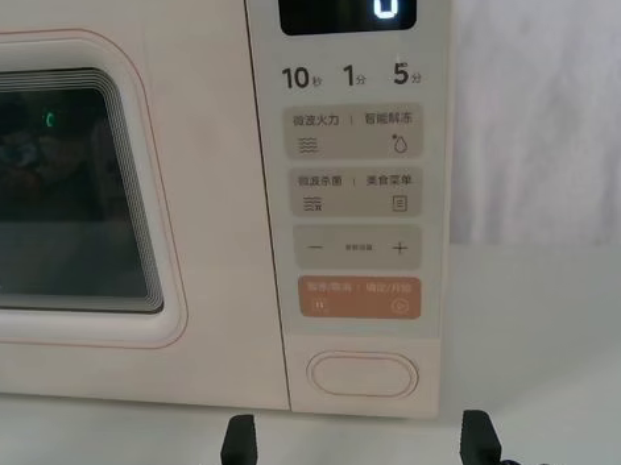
Q1. Judge whether the orange key at pixel [360, 297] lies more than 40 cm away from the camera.
A: Yes
B: No
A1. B

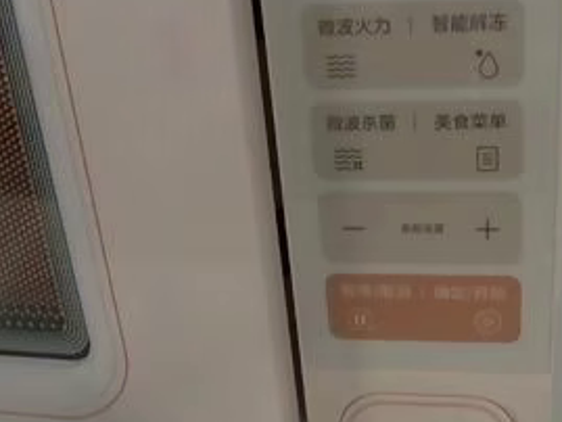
Q2. Judge whether the surface at [324, 414] lies more than 40 cm away from the camera.
A: Yes
B: No
A2. B

